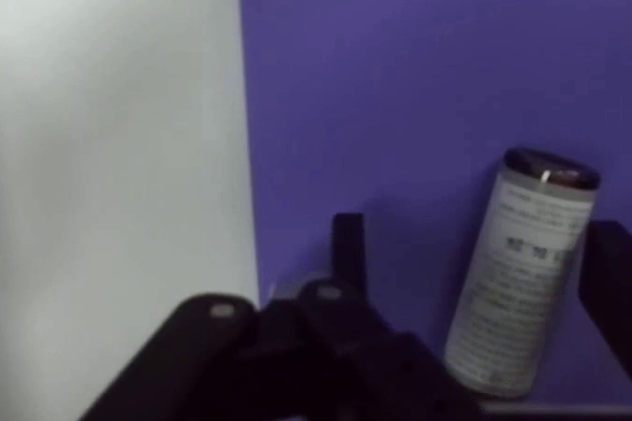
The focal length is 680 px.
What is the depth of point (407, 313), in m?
0.194
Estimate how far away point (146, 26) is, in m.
0.173
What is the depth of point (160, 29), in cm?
17.3
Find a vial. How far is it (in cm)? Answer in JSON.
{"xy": [519, 288], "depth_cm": 17.6}
